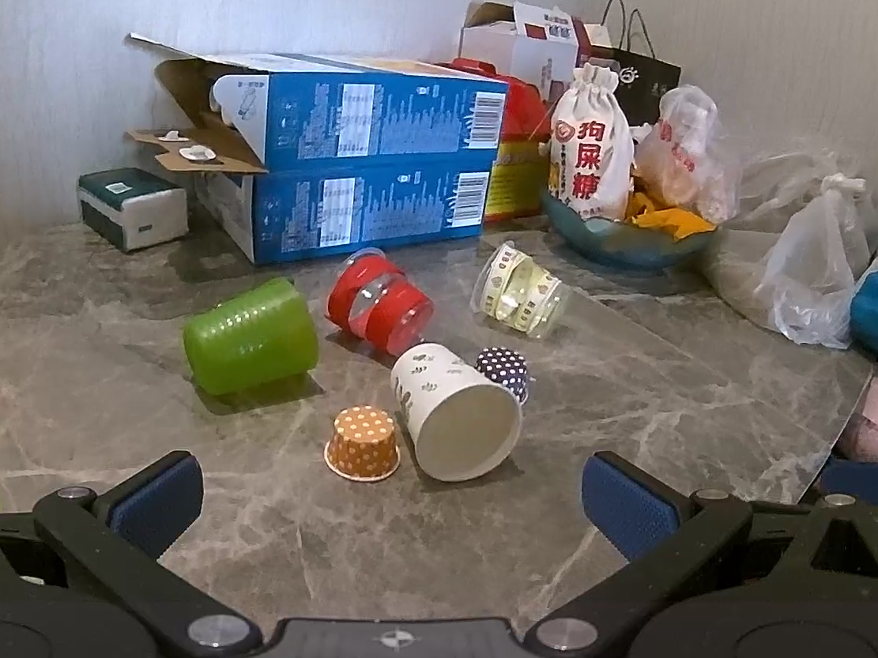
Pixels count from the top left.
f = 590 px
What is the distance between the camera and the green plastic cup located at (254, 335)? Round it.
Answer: Approximately 40 centimeters.
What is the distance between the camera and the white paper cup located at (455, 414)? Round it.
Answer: Approximately 34 centimeters.
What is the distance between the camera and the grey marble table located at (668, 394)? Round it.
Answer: Approximately 47 centimeters.
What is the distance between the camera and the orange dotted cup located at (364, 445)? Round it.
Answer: Approximately 35 centimeters.
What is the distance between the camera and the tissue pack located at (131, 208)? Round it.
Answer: Approximately 60 centimeters.
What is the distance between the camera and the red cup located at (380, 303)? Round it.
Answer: Approximately 47 centimeters.
